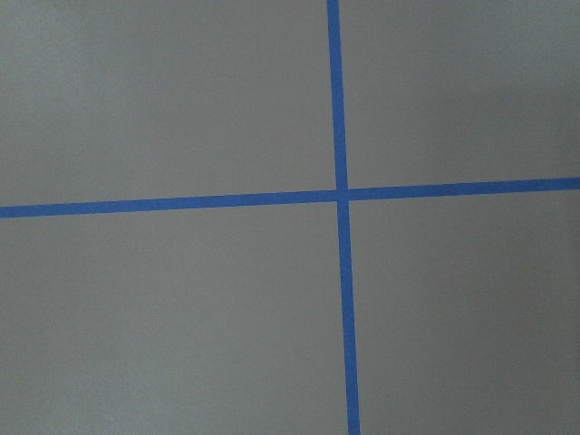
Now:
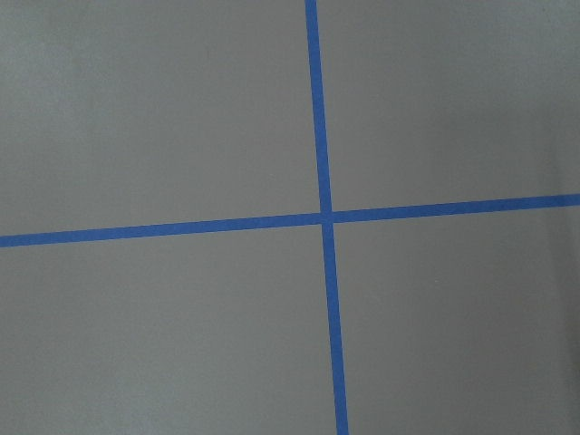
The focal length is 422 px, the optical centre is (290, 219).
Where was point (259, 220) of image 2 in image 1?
[273, 196]
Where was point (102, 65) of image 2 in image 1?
[115, 33]
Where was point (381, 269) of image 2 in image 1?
[397, 249]
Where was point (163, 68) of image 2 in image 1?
[177, 38]
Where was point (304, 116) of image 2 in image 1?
[321, 90]
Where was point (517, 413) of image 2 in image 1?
[529, 397]
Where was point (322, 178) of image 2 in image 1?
[338, 154]
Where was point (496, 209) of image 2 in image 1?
[514, 190]
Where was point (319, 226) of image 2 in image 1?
[334, 203]
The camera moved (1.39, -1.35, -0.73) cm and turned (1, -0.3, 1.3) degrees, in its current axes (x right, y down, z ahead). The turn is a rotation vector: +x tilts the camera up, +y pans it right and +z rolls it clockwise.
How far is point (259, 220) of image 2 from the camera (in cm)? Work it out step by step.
Match in image 1: (273, 196)
Lens distortion: small
Corrected for the turn = (273, 196) rotated by (-1, 0.3, -1.3) degrees = (275, 204)
Disparity in x = 275 - 259 = 16 px
Pixels from centre = 275 - 290 = -15 px
Depth = (focal length * move right - pixels from centre * move ahead) / disparity = (422 * 1.39 - (-15) * (-0.73)) / 16 = (586.58 - 10.95) / 16 = 575.63 / 16 = 36.0 cm
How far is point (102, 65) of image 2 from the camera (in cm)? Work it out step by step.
Match in image 1: (115, 33)
Lens distortion: small
Corrected for the turn = (115, 33) rotated by (-1, 0.3, -1.3) degrees = (115, 46)
Disparity in y = 46 - 65 = -19 px
Pixels from centre = 46 - 219 = -173 px
Depth = (focal length * move down - pixels from centre * move ahead) / disparity = (422 * (-1.35) - (-173) * (-0.73)) / (-19) = (-569.7 - 126.29) / (-19) = -695.99 / (-19) = 36.6 cm
